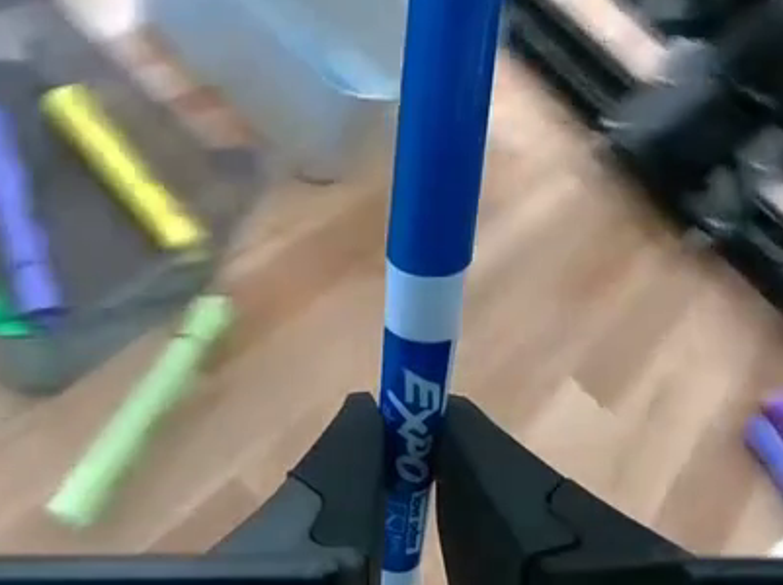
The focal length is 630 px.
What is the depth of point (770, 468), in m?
0.402
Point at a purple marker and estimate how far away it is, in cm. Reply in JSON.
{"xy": [4, 172], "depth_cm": 29.5}
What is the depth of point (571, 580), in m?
0.053
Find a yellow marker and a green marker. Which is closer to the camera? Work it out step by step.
Yellow marker: at (69, 104), depth ≈ 32.7 cm
Green marker: at (82, 498), depth ≈ 25.2 cm
Depths: 25.2 < 32.7
Closer to the camera: green marker
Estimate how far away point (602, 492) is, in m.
0.355
